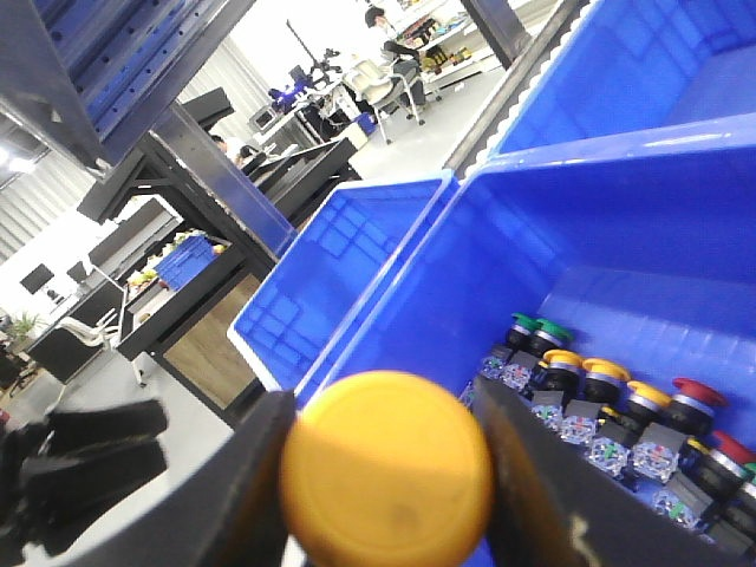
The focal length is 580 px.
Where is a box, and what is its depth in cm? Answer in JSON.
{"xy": [315, 298], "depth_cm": 99.1}
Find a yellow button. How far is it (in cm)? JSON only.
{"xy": [386, 477], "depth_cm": 10.0}
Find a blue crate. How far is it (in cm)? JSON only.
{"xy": [646, 64], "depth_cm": 67.1}
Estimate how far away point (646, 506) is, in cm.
7.3
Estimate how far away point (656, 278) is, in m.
0.55
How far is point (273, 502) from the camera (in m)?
0.10
